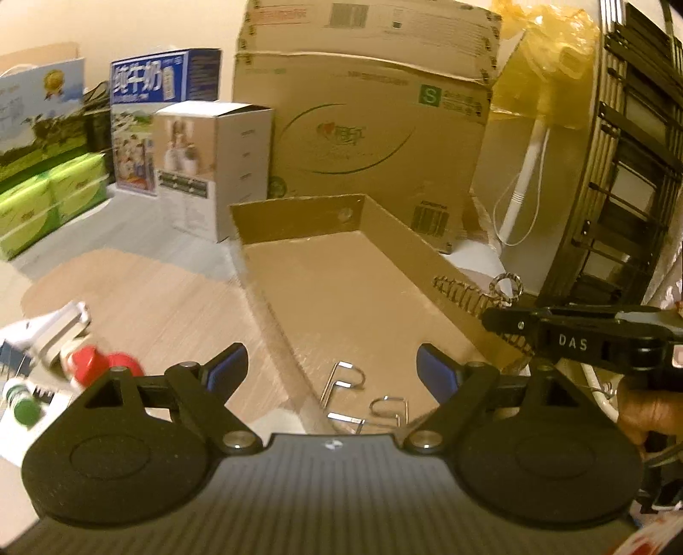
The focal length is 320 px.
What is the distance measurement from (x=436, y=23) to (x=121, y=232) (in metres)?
0.560

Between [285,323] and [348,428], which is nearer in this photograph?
[348,428]

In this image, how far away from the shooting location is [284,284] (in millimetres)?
376

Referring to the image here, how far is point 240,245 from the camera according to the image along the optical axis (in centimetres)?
32.1

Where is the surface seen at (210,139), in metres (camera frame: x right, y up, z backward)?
(-0.153, 0.163, -0.354)

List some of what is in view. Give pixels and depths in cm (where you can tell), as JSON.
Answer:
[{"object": "large cardboard box", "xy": [363, 128], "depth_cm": 42.8}, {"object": "shallow cardboard tray", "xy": [299, 216], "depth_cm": 44.8}, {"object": "hair clip", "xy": [463, 295], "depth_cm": 33.5}, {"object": "green-capped bottle", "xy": [21, 408]}, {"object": "bent wire hook", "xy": [343, 385]}, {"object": "white box", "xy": [214, 167], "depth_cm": 37.3}]

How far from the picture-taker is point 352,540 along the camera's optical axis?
0.035m

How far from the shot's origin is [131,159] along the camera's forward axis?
1.668 feet

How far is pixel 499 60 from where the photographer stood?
33.0cm

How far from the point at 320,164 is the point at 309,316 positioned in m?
0.253

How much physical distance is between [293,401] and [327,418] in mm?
82

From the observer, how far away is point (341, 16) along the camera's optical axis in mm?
351

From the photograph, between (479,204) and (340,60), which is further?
(479,204)

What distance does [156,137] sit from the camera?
1.255 feet

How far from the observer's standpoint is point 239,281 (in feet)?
1.213

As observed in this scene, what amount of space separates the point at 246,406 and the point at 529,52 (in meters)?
0.897

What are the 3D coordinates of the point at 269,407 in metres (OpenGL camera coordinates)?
(-0.052, -0.112, -0.243)

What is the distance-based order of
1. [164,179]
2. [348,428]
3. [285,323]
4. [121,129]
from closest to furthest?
[348,428], [285,323], [164,179], [121,129]
